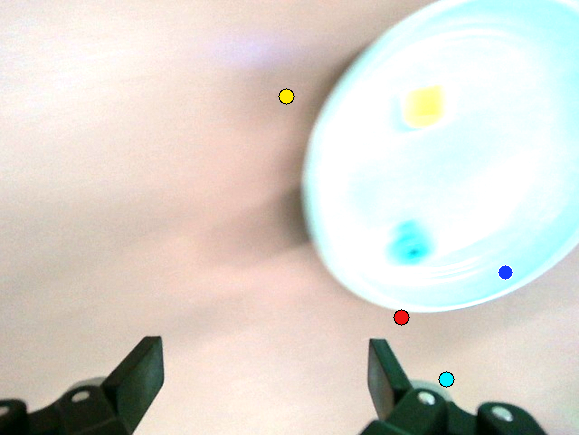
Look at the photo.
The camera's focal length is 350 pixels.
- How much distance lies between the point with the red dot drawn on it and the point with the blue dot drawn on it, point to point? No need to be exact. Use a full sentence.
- A string stretched from the point with the red dot drawn on it to the point with the blue dot drawn on it would measure 9 centimetres.
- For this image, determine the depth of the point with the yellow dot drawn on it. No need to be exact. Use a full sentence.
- Measured from the camera, the point with the yellow dot drawn on it is 21 centimetres away.
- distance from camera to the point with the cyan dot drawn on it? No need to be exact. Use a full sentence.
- Along the camera's viewing axis, the point with the cyan dot drawn on it is 33 centimetres out.
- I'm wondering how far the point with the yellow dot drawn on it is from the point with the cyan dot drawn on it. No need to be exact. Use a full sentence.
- The point with the cyan dot drawn on it and the point with the yellow dot drawn on it sit about 30 centimetres from each other.
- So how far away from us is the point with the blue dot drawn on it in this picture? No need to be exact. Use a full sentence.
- The picture puts the point with the blue dot drawn on it at a depth of 26 centimetres.
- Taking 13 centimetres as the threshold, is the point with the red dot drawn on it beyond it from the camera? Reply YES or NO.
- YES
